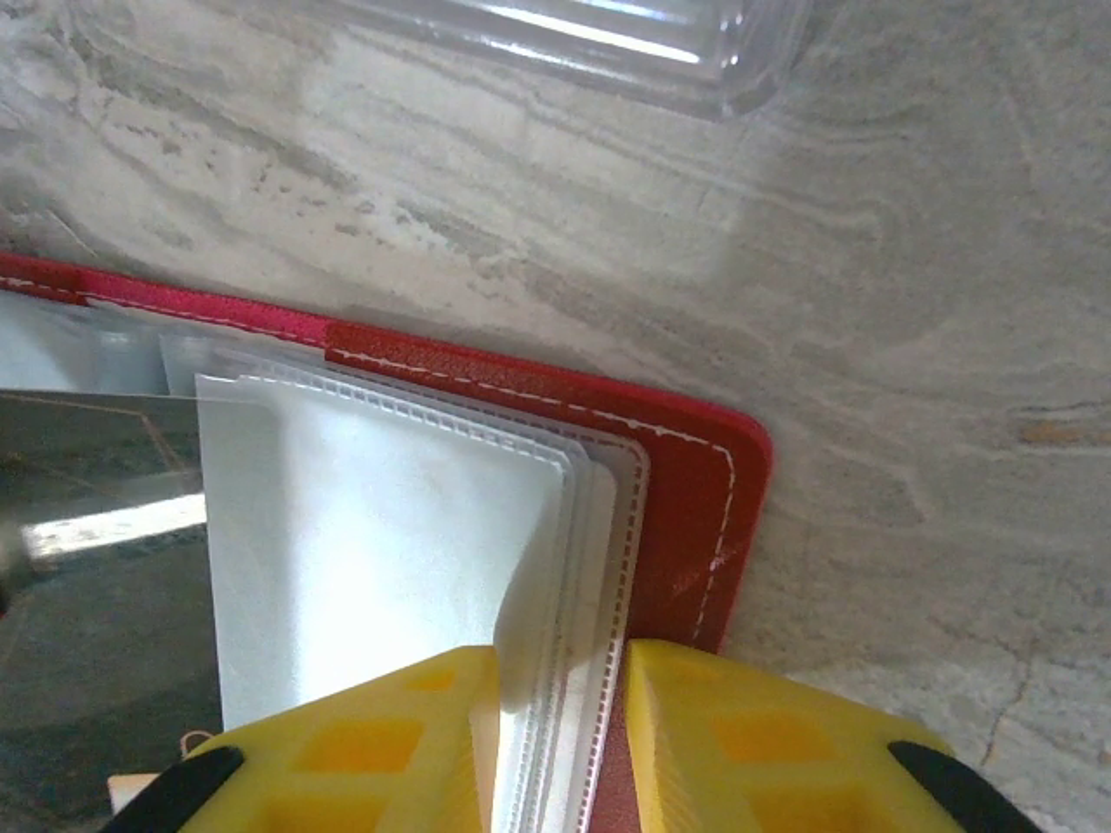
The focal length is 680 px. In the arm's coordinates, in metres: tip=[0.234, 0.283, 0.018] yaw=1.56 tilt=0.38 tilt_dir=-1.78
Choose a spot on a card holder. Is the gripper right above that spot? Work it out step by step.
Card holder: at (695, 504)
Going straight down, the gripper lands at: (565, 673)
Gap right in the picture ≈ 0.016 m
Gap up in the picture ≈ 0.028 m
Picture right, in the arm's axes = (cos(yaw), sin(yaw)) = (cos(1.56), sin(1.56)) = (0.011, 1.000)
Picture up, in the arm's axes = (-sin(yaw), cos(yaw)) = (-1.000, 0.011)
Move = gap right × picture right + gap up × picture up = 0.016 × (0.011, 1.000) + 0.028 × (-1.000, 0.011) = (-0.028, 0.016) m
Goal = tip + move = (0.234, 0.283) + (-0.028, 0.016) = (0.206, 0.299) m
Distance to move = √((-0.028)² + 0.016²) = 0.032 m
Lined up (within 0.02 m)? 0.032 ≥ 0.02, so no
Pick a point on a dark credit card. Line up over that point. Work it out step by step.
Dark credit card: at (87, 573)
Going straight down, the gripper lands at: (565, 673)
Gap right in the picture ≈ -0.086 m
Gap up in the picture ≈ 0.000 m
Picture right, in the arm's axes = (cos(yaw), sin(yaw)) = (cos(1.56), sin(1.56)) = (0.011, 1.000)
Picture up, in the arm's axes = (-sin(yaw), cos(yaw)) = (-1.000, 0.011)
Move = gap right × picture right + gap up × picture up = -0.086 × (0.011, 1.000) + 0.000 × (-1.000, 0.011) = (-0.001, -0.086) m
Goal = tip + move = (0.234, 0.283) + (-0.001, -0.086) = (0.233, 0.197) m
Distance to move = √((-0.001)² + (-0.086)²) = 0.086 m
Lined up to begin with (within 0.02 m)? 0.086 ≥ 0.02, so no
